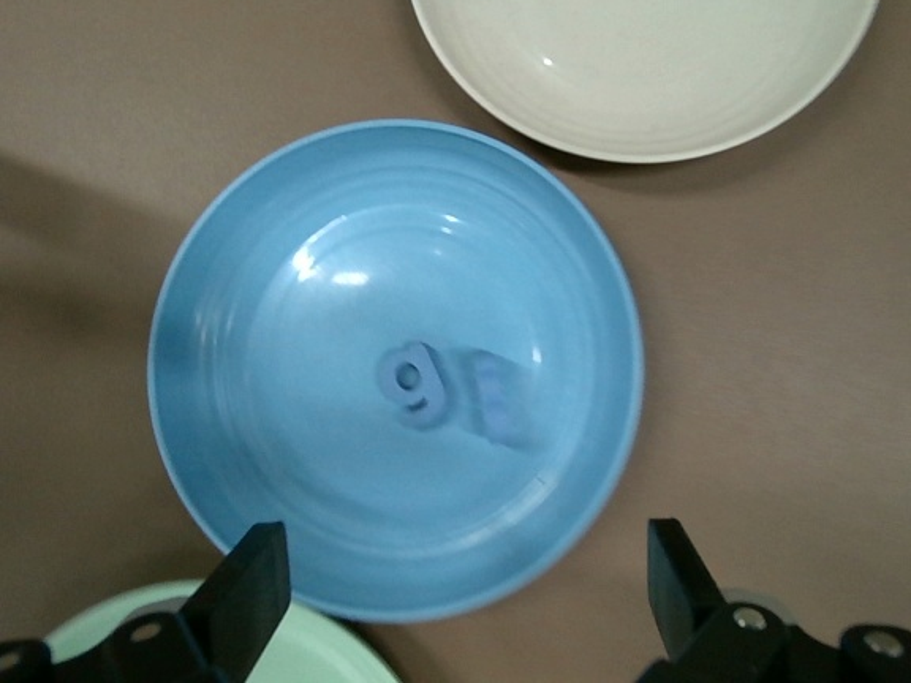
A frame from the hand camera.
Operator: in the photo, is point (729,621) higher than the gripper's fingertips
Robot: No.
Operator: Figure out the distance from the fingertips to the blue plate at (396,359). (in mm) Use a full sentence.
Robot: From the fingertips, the distance to the blue plate at (396,359) comes to 107 millimeters.
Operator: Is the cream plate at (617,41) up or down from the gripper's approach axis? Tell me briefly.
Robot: Move the gripper up.
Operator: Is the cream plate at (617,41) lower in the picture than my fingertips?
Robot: No.
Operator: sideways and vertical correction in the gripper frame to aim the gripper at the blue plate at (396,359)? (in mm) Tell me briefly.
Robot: Shift 36 millimeters left and 26 millimeters up.
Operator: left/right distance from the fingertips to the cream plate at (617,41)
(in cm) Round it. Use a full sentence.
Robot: In the left-right direction, the cream plate at (617,41) is displaced from the claw by 6 centimeters right.
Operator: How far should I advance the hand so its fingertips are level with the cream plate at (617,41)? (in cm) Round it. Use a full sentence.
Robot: For the fingertips to be even with the cream plate at (617,41), the arm must advance 13 centimeters.
